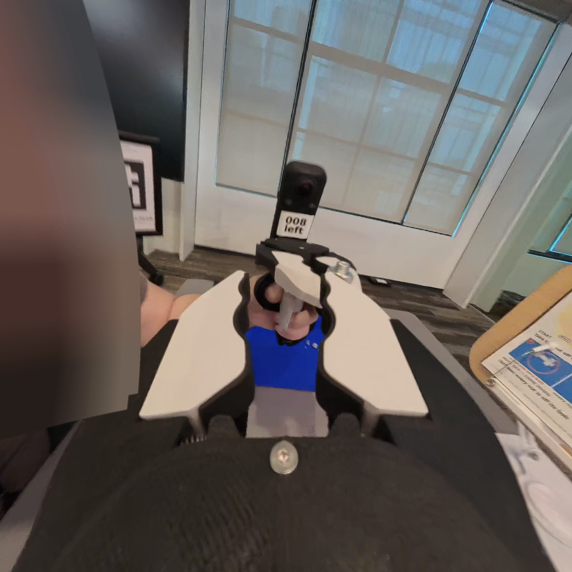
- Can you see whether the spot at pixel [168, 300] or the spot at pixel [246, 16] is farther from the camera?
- The spot at pixel [246, 16]
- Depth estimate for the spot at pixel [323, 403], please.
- 0.08 metres
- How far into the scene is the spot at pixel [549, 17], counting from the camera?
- 2.22 metres
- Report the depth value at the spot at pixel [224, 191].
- 2.67 metres
